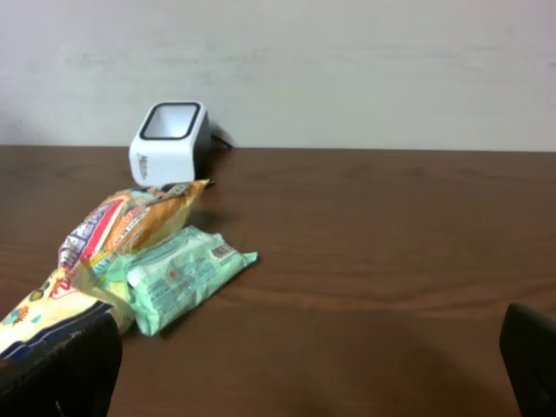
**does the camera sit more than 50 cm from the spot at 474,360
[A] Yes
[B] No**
B

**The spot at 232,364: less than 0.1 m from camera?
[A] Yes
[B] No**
B

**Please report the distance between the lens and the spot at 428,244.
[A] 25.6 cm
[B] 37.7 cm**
B

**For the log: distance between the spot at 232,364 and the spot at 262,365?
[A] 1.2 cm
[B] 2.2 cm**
B

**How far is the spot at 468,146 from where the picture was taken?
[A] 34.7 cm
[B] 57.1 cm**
B

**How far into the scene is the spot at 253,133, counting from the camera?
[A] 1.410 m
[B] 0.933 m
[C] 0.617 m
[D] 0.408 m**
C

